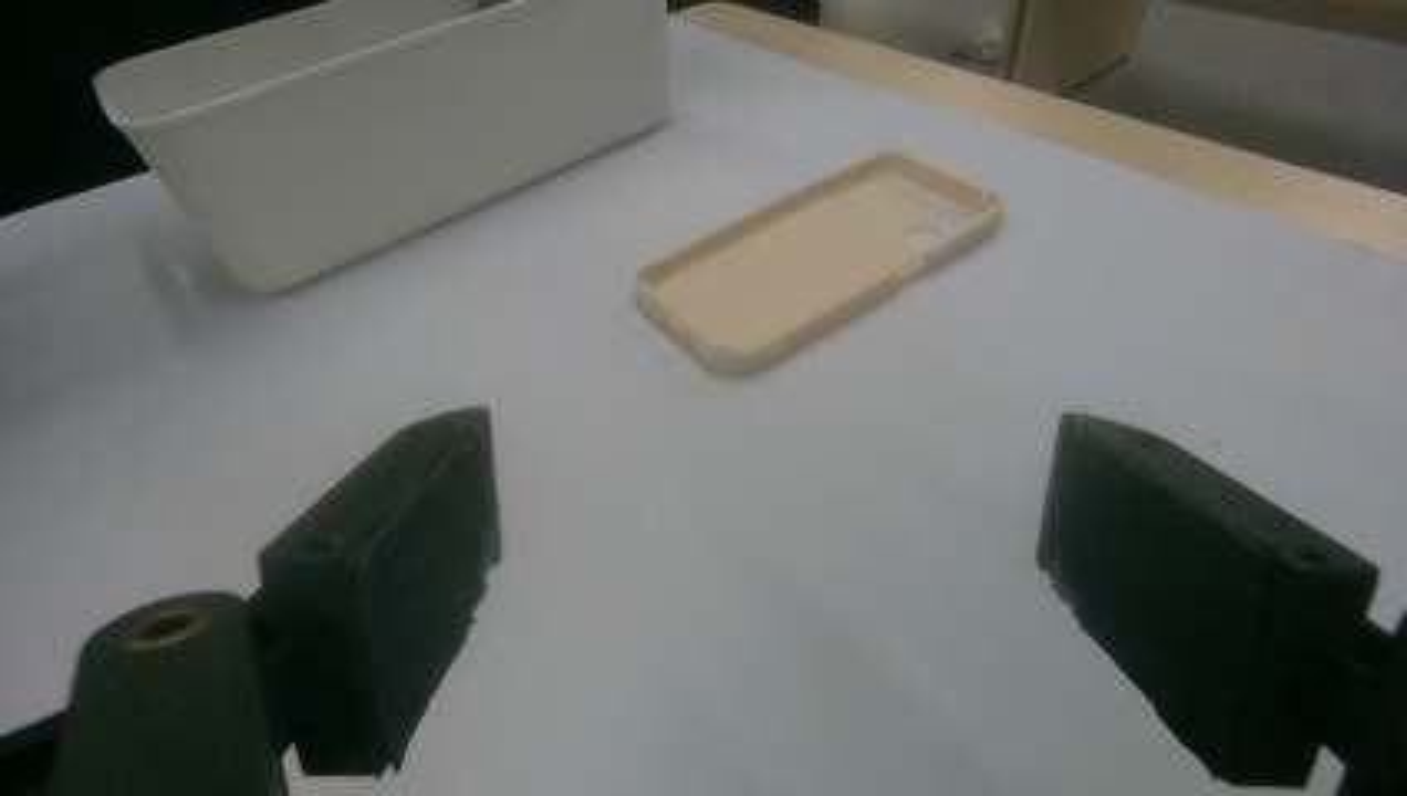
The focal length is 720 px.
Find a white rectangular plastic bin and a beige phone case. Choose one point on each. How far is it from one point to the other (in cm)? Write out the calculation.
White rectangular plastic bin: at (330, 124), depth ~ 32.4 cm
Beige phone case: at (824, 253), depth ~ 33.8 cm
Offset in the image plane ~ 23.2 cm
Depth offset = 33.8 - 32.4 = 1.4 cm
Total distance = sqrt(offset in the image plane**2 + depth offset**2) = sqrt(23.2**2 + 1.4**2) = 23.2 cm
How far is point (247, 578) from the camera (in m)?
0.24
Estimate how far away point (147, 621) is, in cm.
6.1
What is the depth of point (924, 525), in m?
0.23
